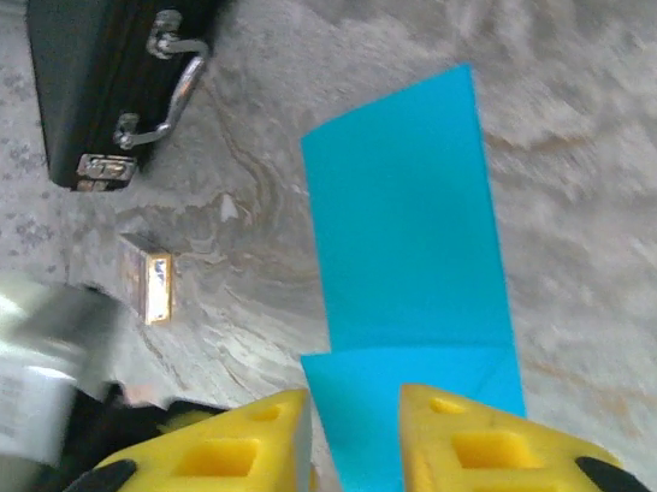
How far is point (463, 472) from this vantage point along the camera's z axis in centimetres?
6.1

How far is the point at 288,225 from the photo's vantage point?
10.11 inches

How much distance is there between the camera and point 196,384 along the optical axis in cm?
36.8

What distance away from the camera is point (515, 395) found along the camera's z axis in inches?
6.26

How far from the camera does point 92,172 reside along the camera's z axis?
38.1 cm

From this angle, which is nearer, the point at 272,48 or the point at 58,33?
the point at 272,48

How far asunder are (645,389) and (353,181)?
0.445 feet

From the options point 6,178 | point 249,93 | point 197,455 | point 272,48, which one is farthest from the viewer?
point 6,178

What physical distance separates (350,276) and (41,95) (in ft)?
1.16

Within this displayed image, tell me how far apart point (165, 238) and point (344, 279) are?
0.23 meters

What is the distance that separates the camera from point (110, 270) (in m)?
0.53

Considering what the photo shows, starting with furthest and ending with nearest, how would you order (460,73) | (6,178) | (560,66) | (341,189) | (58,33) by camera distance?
1. (6,178)
2. (58,33)
3. (341,189)
4. (460,73)
5. (560,66)

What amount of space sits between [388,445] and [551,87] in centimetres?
15.9

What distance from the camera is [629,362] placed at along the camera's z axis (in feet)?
0.43

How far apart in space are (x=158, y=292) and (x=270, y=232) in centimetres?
16.5

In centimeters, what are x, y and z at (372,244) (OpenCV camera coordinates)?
(2.0, -0.1, 20.8)

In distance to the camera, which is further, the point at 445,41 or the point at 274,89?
the point at 274,89

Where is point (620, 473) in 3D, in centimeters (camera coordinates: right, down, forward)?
(3.8, 2.9, 5.9)

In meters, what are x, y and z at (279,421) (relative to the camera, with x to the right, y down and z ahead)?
(-0.008, 0.029, 0.078)

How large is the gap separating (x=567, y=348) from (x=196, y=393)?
29.8 cm

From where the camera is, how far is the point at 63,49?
33.6 cm

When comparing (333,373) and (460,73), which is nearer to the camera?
(460,73)

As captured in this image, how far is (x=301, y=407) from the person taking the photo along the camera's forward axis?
8.5 centimetres
